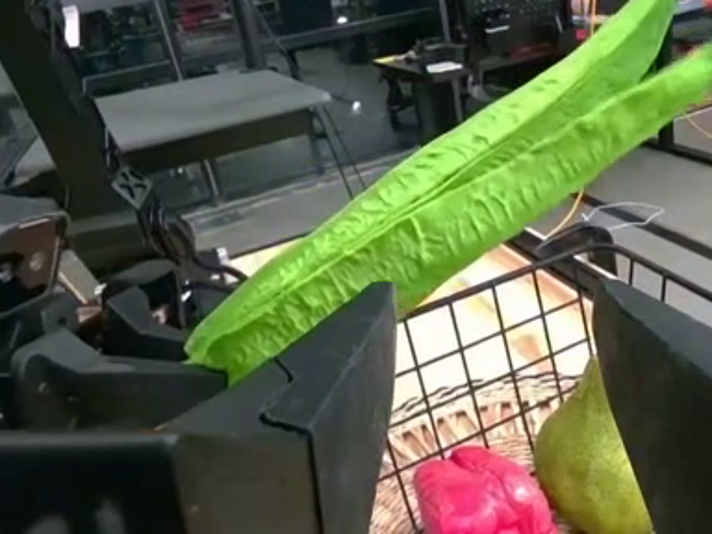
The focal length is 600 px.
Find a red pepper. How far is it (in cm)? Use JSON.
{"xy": [479, 494], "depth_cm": 30.1}
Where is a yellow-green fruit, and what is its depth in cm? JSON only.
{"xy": [581, 460], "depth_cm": 31.5}
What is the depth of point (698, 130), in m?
3.352
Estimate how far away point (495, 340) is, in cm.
50.1
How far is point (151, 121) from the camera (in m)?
1.003
